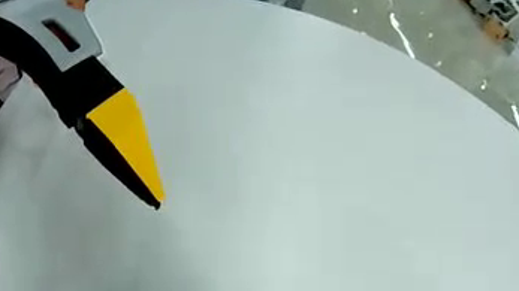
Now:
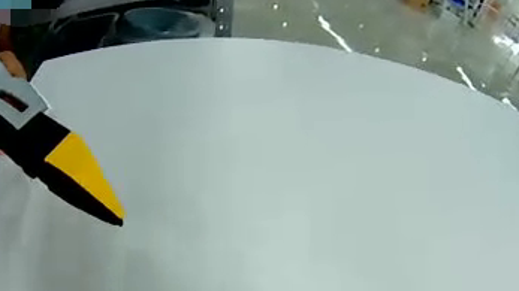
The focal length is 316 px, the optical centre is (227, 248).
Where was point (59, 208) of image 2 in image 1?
[82, 151]
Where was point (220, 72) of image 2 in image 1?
[285, 48]
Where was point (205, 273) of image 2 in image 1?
[219, 260]
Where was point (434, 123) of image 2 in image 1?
[483, 165]
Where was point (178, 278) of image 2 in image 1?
[190, 257]
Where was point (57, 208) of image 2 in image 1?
[81, 150]
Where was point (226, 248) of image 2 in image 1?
[246, 239]
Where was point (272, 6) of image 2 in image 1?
out of view
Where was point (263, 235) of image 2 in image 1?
[288, 234]
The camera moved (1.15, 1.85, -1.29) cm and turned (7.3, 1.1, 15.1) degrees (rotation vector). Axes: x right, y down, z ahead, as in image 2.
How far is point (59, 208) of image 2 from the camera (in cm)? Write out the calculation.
In image 1: (82, 151)
Lens distortion: too large to triangulate
Estimated depth: about 24.0 cm
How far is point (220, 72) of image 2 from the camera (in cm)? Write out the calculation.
In image 1: (285, 48)
Lens distortion: too large to triangulate
Estimated depth: about 33.1 cm
